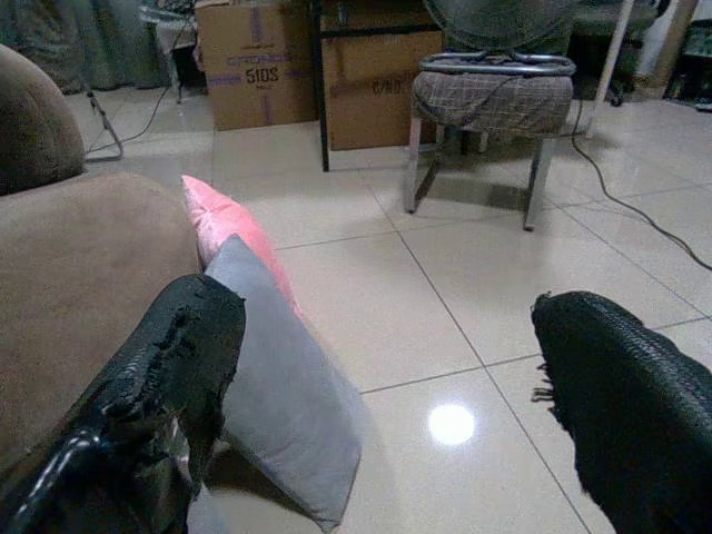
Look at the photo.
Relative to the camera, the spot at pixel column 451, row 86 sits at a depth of 114.9 centimeters.
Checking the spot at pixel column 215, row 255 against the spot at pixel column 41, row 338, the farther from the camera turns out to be the spot at pixel column 215, row 255.
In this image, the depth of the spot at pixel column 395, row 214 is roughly 140.6 centimeters.
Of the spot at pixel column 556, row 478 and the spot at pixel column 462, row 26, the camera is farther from the spot at pixel column 462, row 26.
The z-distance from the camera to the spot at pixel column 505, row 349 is 92.9 centimeters.
